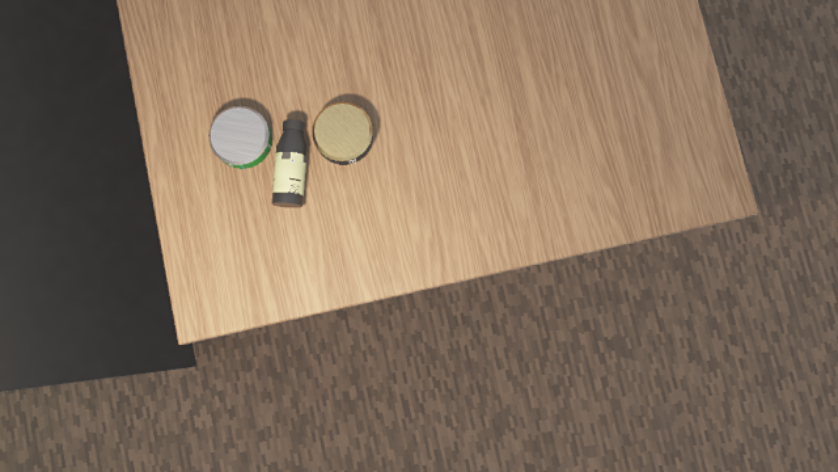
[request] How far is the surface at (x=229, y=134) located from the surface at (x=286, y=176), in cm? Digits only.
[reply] 10.3
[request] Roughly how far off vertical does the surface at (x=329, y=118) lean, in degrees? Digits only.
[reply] 89
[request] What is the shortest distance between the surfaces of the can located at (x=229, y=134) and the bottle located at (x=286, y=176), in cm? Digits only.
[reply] 1.1
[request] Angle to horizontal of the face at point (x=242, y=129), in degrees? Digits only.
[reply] 0
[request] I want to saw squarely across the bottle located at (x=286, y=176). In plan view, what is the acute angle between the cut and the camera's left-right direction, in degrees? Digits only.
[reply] 8
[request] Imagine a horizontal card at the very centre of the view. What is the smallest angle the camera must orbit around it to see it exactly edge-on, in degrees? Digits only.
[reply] 82
